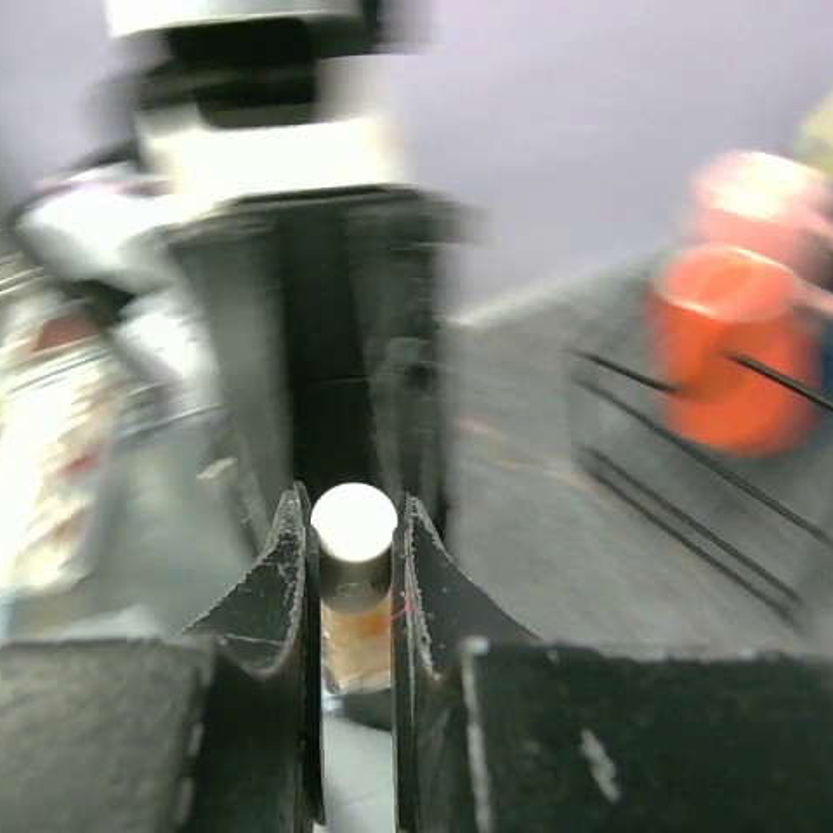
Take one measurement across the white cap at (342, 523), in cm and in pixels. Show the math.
True size ≈ 1.5 cm
Edges: (311, 523), (396, 523)
Size in the image = 396 - 311 = 85 px
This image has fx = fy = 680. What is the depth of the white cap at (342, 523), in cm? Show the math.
Depth = focal length × true size / size in the image = 680 × 1.5 / 85 = 12.0 cm
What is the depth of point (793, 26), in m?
0.63
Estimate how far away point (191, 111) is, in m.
0.17
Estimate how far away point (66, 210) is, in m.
0.46
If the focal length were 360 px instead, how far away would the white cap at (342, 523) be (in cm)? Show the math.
Depth = focal length × true size / size in the image = 360 × 1.5 / 85 = 6.4 cm
